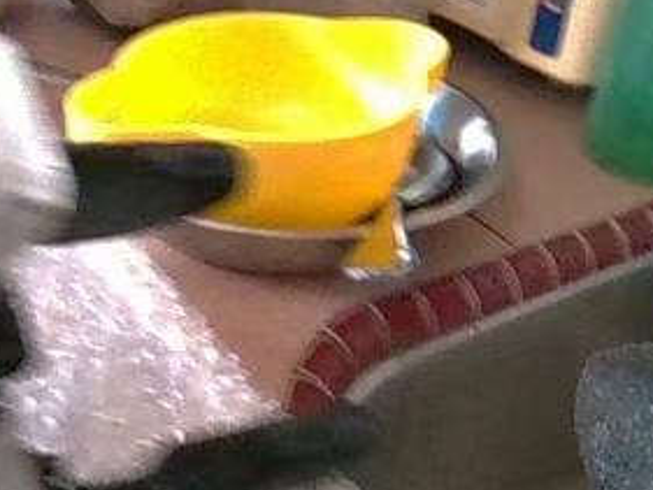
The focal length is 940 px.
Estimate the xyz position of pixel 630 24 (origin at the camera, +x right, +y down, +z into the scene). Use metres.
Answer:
(0.117, -0.086, 0.387)

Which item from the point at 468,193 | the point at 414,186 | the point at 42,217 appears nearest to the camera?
the point at 42,217

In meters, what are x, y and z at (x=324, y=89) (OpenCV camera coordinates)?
(-0.002, -0.060, 0.368)

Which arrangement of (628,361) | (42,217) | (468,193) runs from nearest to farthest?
1. (628,361)
2. (42,217)
3. (468,193)

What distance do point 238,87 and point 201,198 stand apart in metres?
0.15

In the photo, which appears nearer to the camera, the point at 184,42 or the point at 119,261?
the point at 119,261

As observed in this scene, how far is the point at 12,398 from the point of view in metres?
0.24

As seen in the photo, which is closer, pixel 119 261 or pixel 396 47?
pixel 119 261

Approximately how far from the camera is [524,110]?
445 mm

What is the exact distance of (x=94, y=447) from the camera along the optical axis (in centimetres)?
22.0

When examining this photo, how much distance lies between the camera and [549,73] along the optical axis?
437 millimetres

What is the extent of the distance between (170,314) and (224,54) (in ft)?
0.44

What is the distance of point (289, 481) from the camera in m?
0.20

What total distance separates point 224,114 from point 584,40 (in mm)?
162

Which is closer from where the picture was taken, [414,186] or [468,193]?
[468,193]

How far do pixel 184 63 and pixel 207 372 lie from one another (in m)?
0.15

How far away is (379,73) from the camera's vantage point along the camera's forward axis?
35.8cm

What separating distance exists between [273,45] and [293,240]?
0.10 m

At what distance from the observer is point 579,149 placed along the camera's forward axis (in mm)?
422

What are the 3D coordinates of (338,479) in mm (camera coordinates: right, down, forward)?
(2, 55, 215)

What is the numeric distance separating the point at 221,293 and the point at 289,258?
0.082 ft

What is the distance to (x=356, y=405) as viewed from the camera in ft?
0.98

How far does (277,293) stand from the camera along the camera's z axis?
1.023 feet
